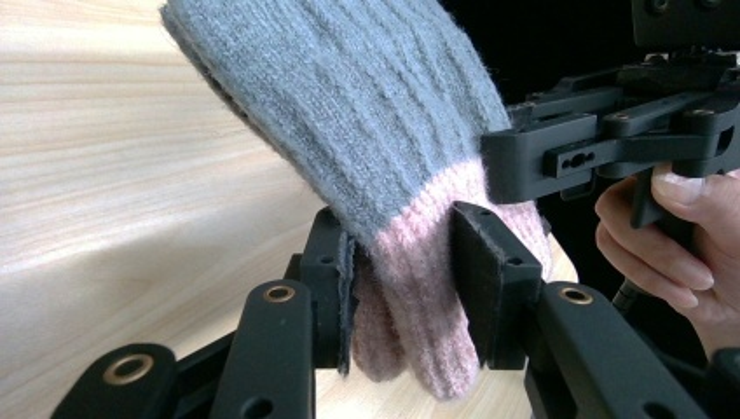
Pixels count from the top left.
* **point (676, 49) camera depth:** 7 inches
* **lens-to-point (705, 220) distance:** 6 inches
* **viewer distance to point (650, 199):** 6 inches
* **camera-to-point (86, 362) distance:** 6 inches
* **farther one between point (651, 68) and point (259, 89):** Point (651, 68)
